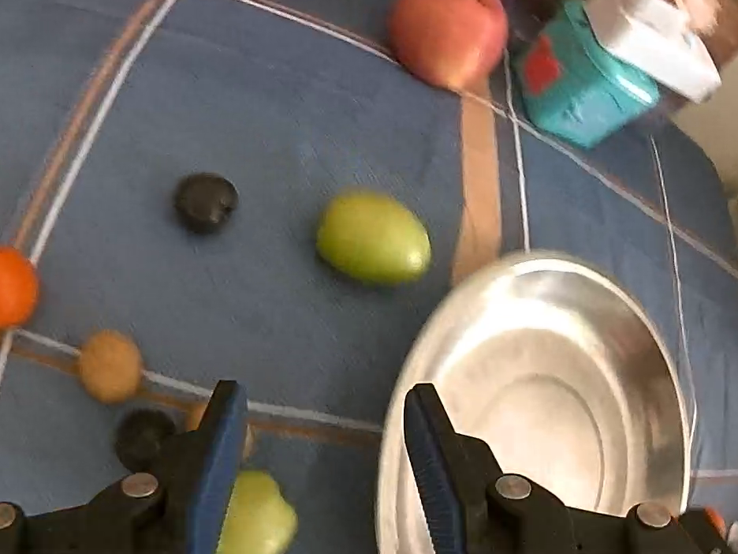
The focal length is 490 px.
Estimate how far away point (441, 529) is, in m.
0.078
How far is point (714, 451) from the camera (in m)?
0.285
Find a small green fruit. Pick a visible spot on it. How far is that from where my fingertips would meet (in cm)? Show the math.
Where the fingertips would meet: pixel (318, 389), depth ≈ 13.1 cm
Small green fruit: pixel (371, 235), depth ≈ 20.2 cm
Ahead = object depth - fingertip depth = 20.2 - 13.1 = 7.1 cm
Right of the fingertips ≈ 2.2 cm
Down from the fingertips ≈ -4.7 cm
Total distance = √(ahead² + right² + down²) = √(7.1² + 2.2² + (-4.7)²) = 8.8 cm
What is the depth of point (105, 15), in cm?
22.6
